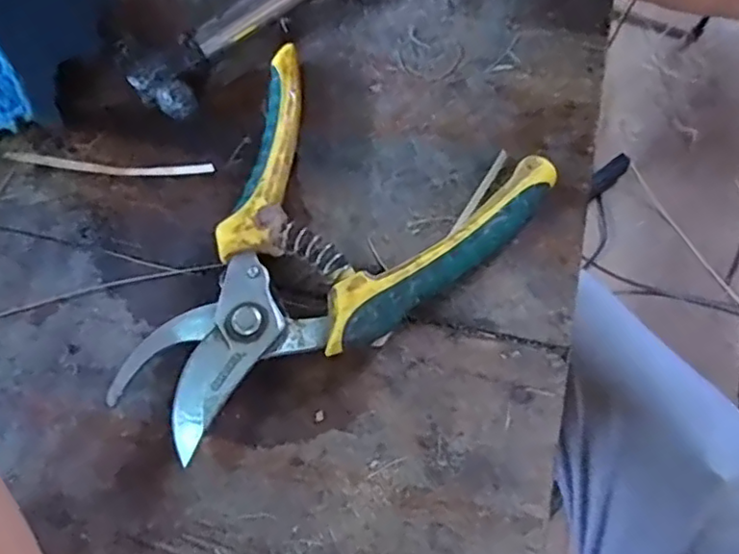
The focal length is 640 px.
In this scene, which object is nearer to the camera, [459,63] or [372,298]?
[372,298]

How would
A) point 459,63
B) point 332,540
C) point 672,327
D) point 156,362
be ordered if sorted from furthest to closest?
point 672,327 > point 459,63 > point 156,362 > point 332,540

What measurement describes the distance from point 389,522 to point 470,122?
0.178 metres

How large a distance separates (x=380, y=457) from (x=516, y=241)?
106mm

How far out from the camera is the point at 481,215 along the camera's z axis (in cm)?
26.1

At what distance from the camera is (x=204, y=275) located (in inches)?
10.84

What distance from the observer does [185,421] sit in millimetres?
238

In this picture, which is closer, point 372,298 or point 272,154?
point 372,298

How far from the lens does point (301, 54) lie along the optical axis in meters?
0.316

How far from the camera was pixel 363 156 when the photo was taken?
11.58 inches

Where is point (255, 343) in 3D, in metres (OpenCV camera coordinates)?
(-0.044, 0.026, 0.249)

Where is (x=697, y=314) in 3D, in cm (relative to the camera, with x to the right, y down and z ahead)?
(51.0, 5.8, 100.0)

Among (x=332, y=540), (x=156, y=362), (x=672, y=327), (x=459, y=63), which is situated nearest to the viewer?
(x=332, y=540)

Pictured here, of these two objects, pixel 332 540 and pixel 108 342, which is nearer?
pixel 332 540

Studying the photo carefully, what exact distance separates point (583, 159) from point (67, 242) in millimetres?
232

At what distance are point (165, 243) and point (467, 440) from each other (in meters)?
0.154

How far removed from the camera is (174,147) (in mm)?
300

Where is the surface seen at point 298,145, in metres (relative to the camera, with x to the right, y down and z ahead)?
(-0.033, -0.061, 0.298)

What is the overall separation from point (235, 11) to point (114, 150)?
0.288 feet

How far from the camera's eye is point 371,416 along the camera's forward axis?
0.828ft

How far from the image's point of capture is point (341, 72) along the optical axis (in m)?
0.311

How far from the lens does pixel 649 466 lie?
462mm

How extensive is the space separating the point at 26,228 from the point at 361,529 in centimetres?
19.6
